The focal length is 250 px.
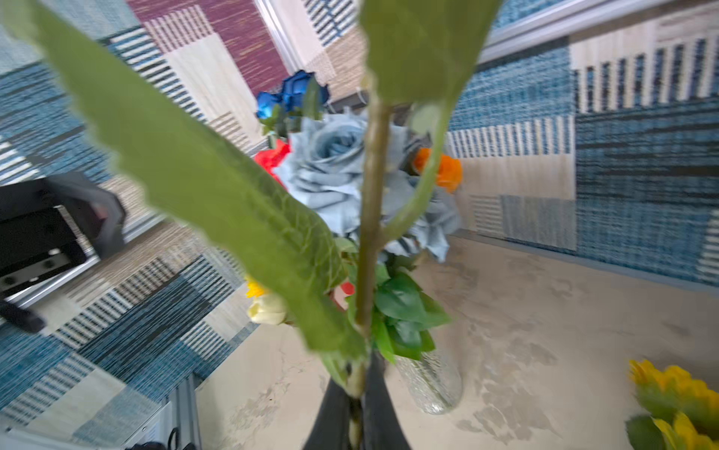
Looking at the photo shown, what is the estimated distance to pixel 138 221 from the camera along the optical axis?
0.594 m

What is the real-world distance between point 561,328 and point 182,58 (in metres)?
0.940

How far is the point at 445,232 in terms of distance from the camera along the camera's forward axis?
0.796 ft

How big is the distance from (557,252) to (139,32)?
1.005 metres

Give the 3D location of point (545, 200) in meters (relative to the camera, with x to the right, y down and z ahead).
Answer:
(0.362, -0.040, 0.482)

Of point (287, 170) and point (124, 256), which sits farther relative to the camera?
point (124, 256)

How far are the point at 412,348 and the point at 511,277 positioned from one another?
13.32 inches

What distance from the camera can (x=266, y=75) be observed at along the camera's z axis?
73.0 cm

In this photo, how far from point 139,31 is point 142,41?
0.018m

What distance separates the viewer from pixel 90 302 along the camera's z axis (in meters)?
0.587

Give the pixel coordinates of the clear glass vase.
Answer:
[432,385]

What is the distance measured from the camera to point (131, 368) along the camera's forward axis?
0.652m

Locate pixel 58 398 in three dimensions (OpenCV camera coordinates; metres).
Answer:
(-0.684, 0.378, 0.581)

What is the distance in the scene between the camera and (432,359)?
346 mm

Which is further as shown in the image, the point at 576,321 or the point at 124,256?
the point at 124,256

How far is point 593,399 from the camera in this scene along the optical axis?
0.325 meters

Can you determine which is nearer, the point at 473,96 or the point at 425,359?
the point at 425,359

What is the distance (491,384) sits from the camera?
0.388 m
